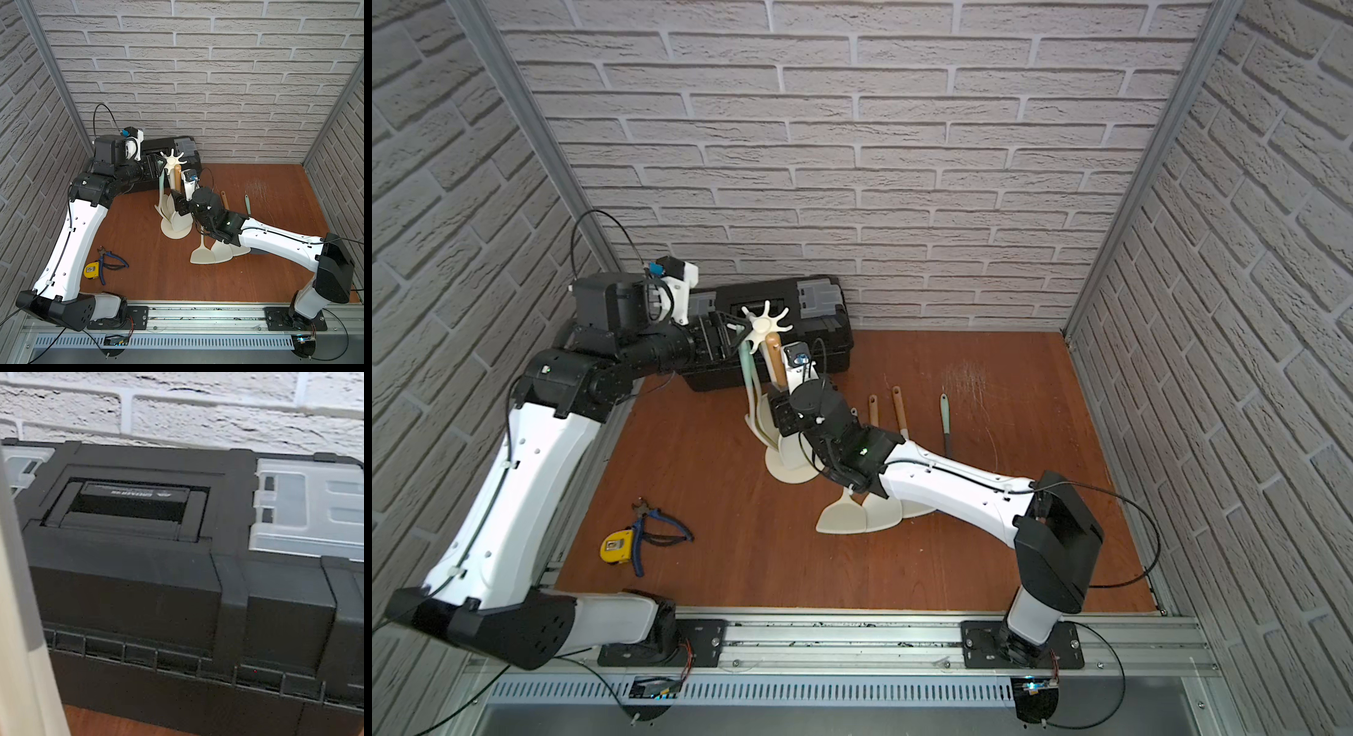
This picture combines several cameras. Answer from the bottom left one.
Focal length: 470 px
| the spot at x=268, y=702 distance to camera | 0.369 meters |
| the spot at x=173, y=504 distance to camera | 0.393 meters |
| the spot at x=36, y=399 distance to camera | 0.502 meters |
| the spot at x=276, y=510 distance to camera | 0.386 meters |
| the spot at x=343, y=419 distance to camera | 0.440 meters |
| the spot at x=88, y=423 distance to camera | 0.501 meters |
